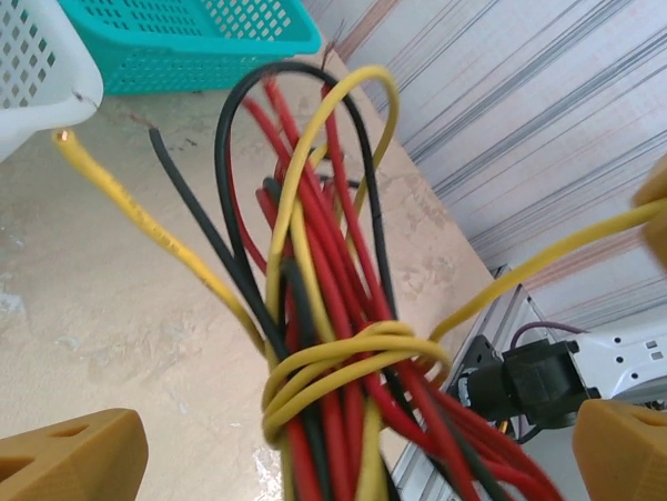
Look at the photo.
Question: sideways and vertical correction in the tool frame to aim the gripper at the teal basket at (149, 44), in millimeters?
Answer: 144mm left, 78mm up.

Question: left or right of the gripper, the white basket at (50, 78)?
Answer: Left.

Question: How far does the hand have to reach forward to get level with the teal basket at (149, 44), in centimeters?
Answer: 26.7cm.

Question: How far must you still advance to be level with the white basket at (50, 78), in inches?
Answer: 8.5in.

